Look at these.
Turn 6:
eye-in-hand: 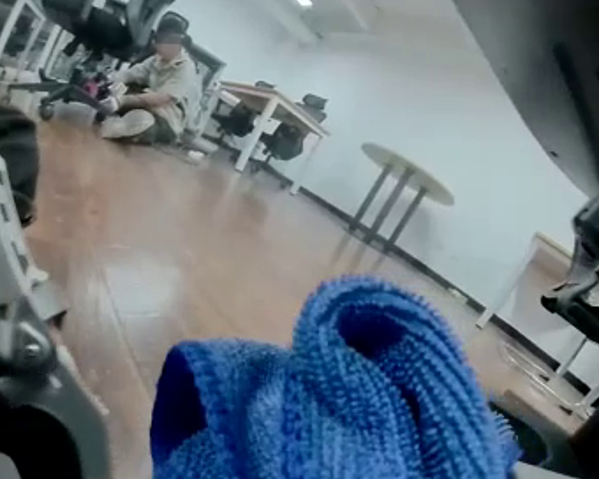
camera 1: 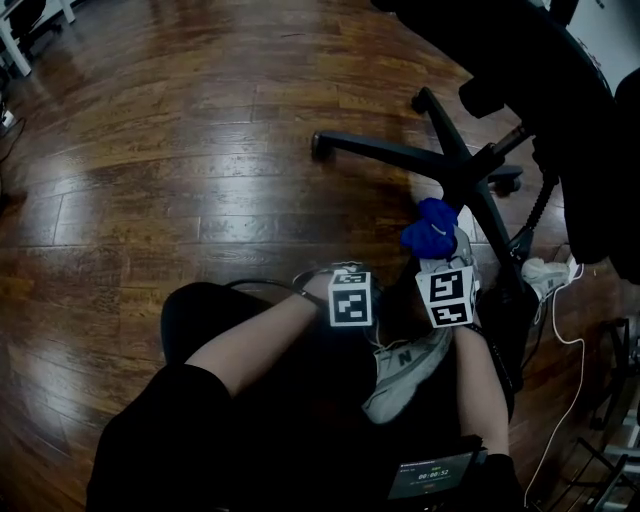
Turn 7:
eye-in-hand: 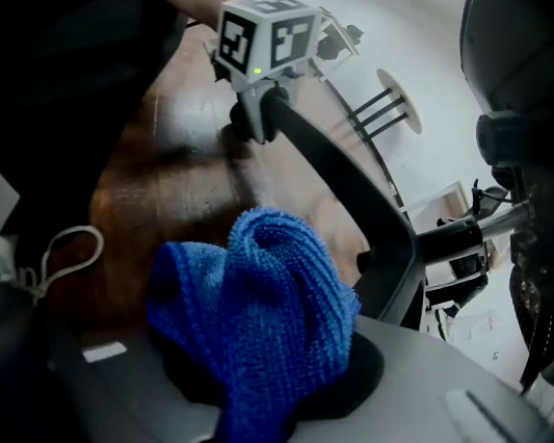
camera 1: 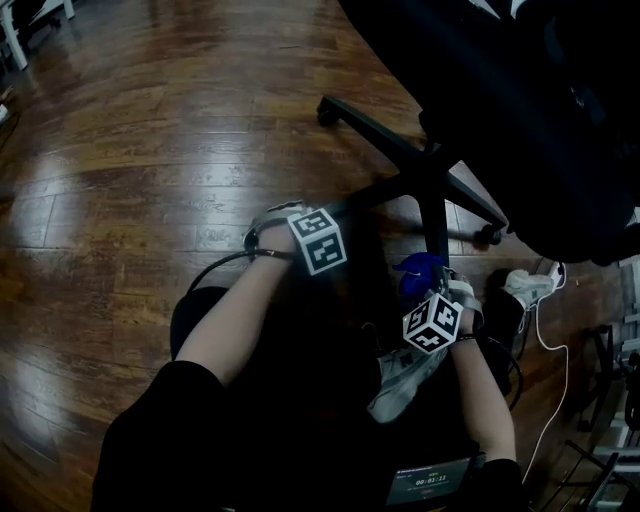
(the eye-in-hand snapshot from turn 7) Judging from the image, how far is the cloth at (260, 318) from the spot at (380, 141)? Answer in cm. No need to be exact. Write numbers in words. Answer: two hundred eighty-six centimetres
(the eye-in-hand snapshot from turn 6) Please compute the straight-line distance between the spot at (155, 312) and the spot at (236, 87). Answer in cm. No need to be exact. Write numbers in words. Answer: three hundred seventeen centimetres
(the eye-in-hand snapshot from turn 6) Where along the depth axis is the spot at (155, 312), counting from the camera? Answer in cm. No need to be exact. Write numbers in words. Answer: thirty-four centimetres
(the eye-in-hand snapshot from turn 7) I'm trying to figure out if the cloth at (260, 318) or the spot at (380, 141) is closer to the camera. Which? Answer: the cloth at (260, 318)
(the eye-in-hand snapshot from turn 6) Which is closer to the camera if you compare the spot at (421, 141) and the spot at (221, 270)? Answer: the spot at (221, 270)
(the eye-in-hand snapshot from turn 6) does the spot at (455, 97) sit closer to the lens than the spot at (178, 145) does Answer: no
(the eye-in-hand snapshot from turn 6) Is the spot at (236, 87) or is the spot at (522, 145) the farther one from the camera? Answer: the spot at (236, 87)
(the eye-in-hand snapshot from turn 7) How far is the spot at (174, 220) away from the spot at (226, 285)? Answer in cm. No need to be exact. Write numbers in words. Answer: thirteen centimetres
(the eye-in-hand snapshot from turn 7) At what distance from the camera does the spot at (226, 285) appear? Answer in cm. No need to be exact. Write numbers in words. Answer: six centimetres
